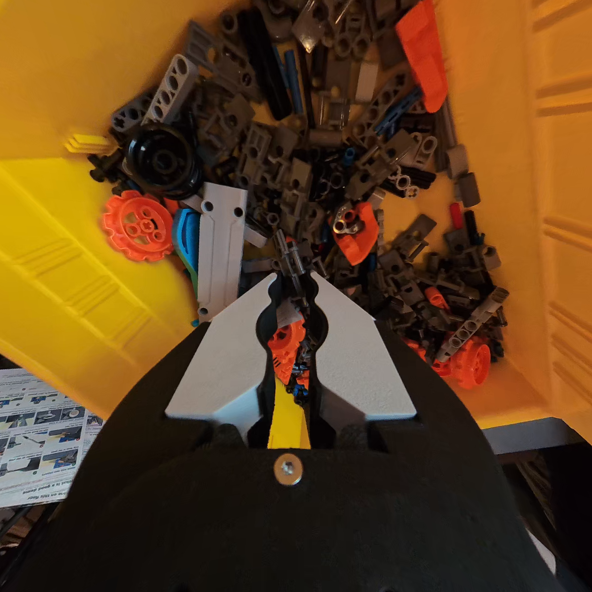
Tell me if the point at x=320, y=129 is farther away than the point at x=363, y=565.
Yes

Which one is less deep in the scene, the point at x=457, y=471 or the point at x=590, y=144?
I'd say the point at x=457, y=471.

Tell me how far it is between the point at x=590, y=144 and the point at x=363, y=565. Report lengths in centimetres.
Roughly 12.3 cm.

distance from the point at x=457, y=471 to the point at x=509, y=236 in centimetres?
12.5 cm or so.

